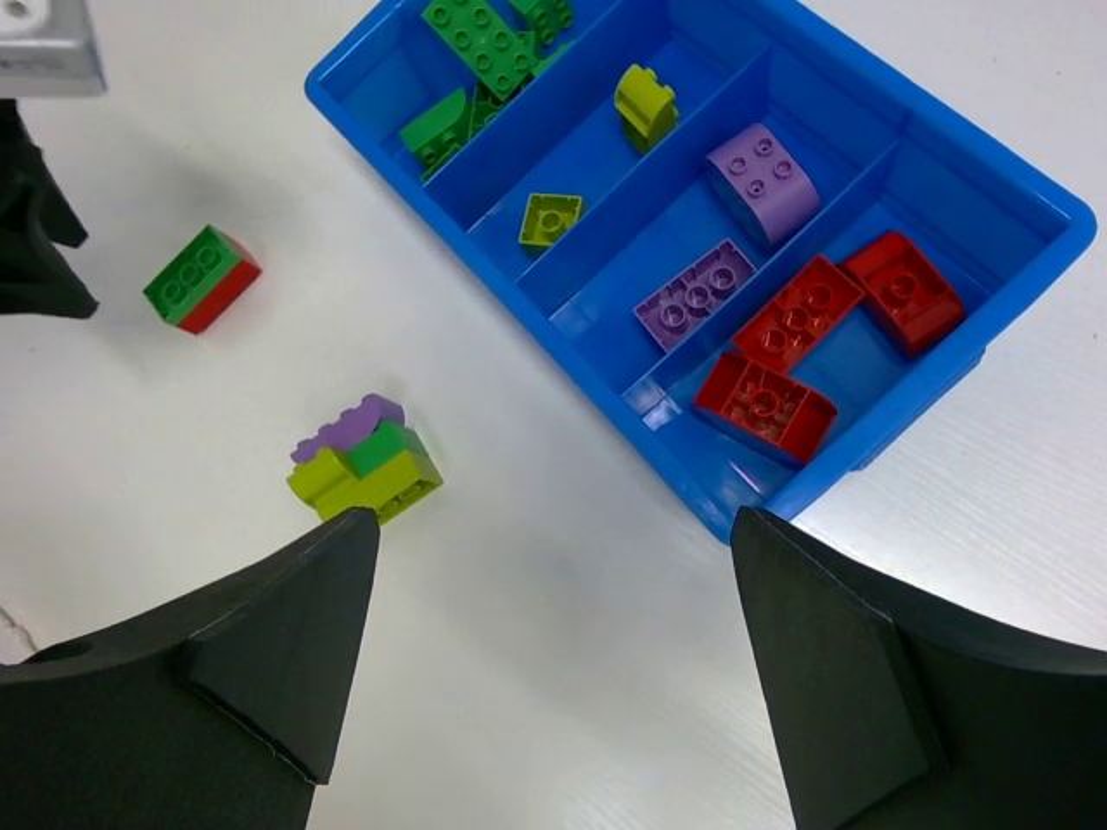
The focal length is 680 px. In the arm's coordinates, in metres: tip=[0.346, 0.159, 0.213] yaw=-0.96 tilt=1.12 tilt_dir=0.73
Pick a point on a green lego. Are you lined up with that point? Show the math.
Green lego: pixel (471, 26)
Going straight down, the gripper lands at: (661, 563)
Gap right in the image: about -0.087 m
Gap up in the image: about 0.298 m
Image right, in the arm's axes = (cos(yaw), sin(yaw)) = (cos(-0.96), sin(-0.96)) = (0.574, -0.819)
Image up, in the arm's axes = (-sin(yaw), cos(yaw)) = (0.819, 0.574)
Move = gap right * image right + gap up * image up = -0.087 * (0.574, -0.819) + 0.298 * (0.819, 0.574) = (0.194, 0.242) m
New position = tip + move = (0.346, 0.159) + (0.194, 0.242) = (0.540, 0.401) m
Length of the move = sqrt(0.194^2 + 0.242^2) = 0.310 m
Lined up (within 0.02 m)? 0.310 >= 0.02, so no
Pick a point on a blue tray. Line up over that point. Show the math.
Blue tray: pixel (893, 159)
Going straight down, the gripper lands at: (661, 563)
Gap right in the image: about 0.126 m
Gap up in the image: about 0.187 m
Image right, in the arm's axes = (cos(yaw), sin(yaw)) = (cos(-0.96), sin(-0.96)) = (0.574, -0.819)
Image up, in the arm's axes = (-sin(yaw), cos(yaw)) = (0.819, 0.574)
Move = gap right * image right + gap up * image up = 0.126 * (0.574, -0.819) + 0.187 * (0.819, 0.574) = (0.225, 0.004) m
New position = tip + move = (0.346, 0.159) + (0.225, 0.004) = (0.571, 0.163) m
Length of the move = sqrt(0.225^2 + 0.004^2) = 0.225 m
Lined up before moving (within 0.02 m)? 0.225 >= 0.02, so no
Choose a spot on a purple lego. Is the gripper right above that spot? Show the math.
Purple lego: pixel (763, 182)
Going straight down, the gripper lands at: (661, 563)
Gap right in the image: about 0.065 m
Gap up in the image: about 0.183 m
Image right, in the arm's axes = (cos(yaw), sin(yaw)) = (cos(-0.96), sin(-0.96)) = (0.574, -0.819)
Image up, in the arm's axes = (-sin(yaw), cos(yaw)) = (0.819, 0.574)
Move = gap right * image right + gap up * image up = 0.065 * (0.574, -0.819) + 0.183 * (0.819, 0.574) = (0.187, 0.052) m
New position = tip + move = (0.346, 0.159) + (0.187, 0.052) = (0.533, 0.211) m
Length of the move = sqrt(0.187^2 + 0.052^2) = 0.194 m
Lined up (within 0.02 m)? 0.194 >= 0.02, so no
